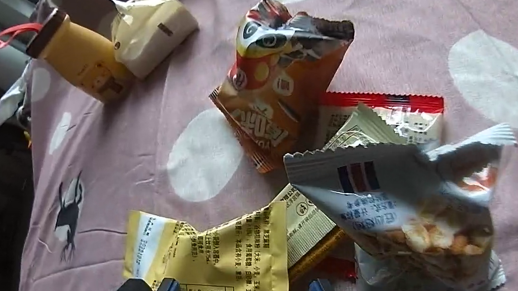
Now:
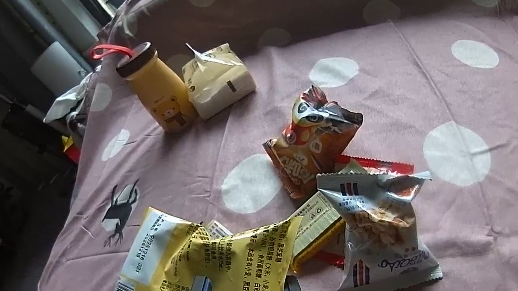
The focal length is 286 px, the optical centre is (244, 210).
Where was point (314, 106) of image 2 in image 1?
[269, 24]
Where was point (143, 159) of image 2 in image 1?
[84, 144]
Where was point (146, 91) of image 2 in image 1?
[66, 64]
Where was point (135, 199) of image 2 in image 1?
[80, 196]
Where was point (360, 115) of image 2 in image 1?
[348, 24]
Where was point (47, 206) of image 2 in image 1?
hidden
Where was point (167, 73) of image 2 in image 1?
[87, 36]
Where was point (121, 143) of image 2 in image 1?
[64, 130]
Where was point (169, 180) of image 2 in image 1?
[111, 166]
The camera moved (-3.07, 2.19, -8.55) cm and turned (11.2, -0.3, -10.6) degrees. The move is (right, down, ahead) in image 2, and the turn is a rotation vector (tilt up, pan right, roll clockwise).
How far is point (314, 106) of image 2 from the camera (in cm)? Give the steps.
Match in image 1: (269, 24)
Lens distortion: too large to triangulate
Estimated depth ~ 23.4 cm
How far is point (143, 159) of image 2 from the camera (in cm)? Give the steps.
Match in image 1: (84, 144)
Lens distortion: too large to triangulate
Estimated depth ~ 40.6 cm
